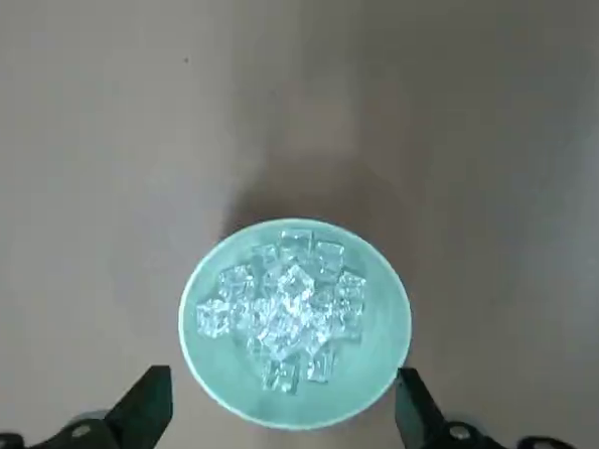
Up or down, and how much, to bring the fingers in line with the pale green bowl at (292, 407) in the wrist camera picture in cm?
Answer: 7.0 cm down
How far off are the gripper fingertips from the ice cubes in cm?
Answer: 10.3 cm
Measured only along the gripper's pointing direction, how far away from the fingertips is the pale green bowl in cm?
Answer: 9.9 cm
